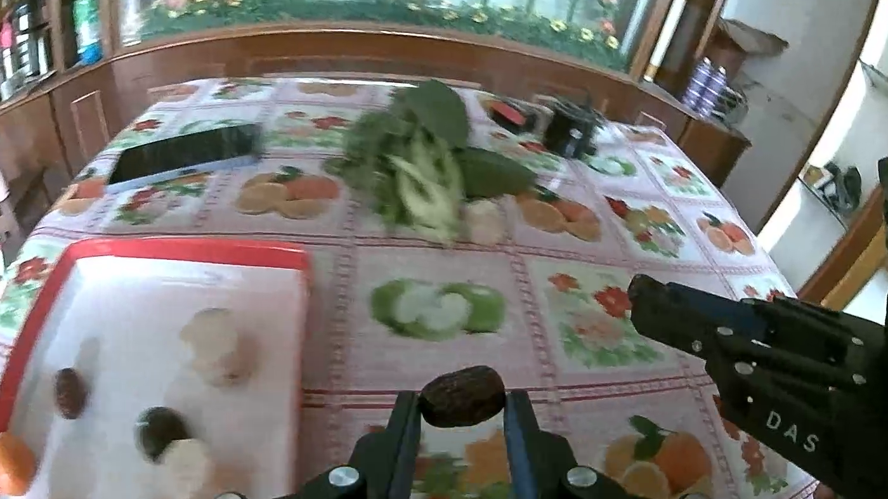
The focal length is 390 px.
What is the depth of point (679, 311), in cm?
14.7
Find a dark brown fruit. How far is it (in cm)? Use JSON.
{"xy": [467, 395], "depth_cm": 11.9}
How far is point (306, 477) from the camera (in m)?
0.159
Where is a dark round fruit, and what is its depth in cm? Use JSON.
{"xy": [157, 426], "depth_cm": 13.1}
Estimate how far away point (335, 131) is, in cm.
37.1
